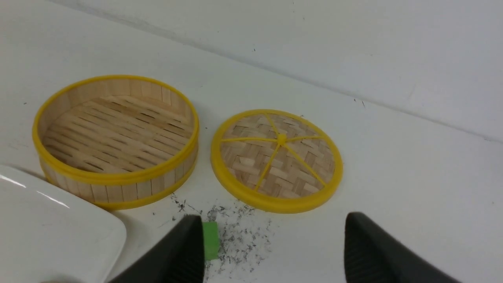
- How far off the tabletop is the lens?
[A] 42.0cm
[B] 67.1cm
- [A]
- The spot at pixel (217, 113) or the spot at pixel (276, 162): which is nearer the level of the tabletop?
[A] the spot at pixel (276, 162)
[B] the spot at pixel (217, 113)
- [B]
